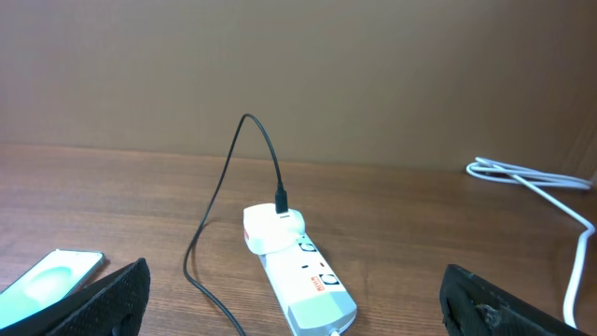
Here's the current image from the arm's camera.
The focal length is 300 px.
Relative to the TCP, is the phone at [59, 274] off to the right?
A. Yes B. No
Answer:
B. No
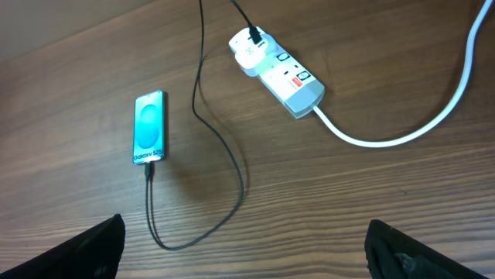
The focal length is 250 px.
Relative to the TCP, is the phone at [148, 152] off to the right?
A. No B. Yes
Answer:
A. No
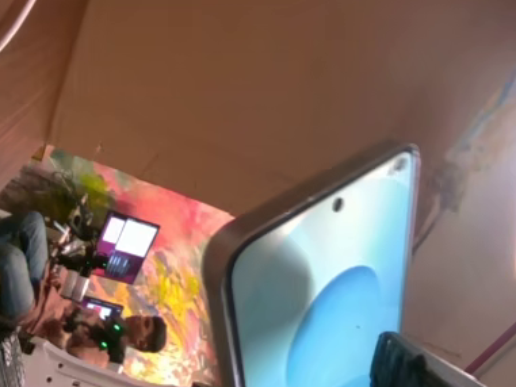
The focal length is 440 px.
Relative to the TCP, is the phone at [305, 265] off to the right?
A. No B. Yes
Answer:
B. Yes
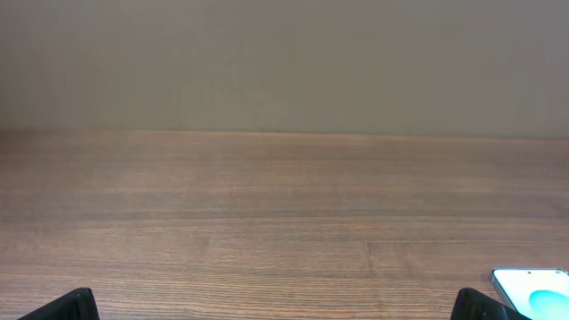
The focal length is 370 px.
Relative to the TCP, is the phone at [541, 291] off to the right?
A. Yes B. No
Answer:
A. Yes
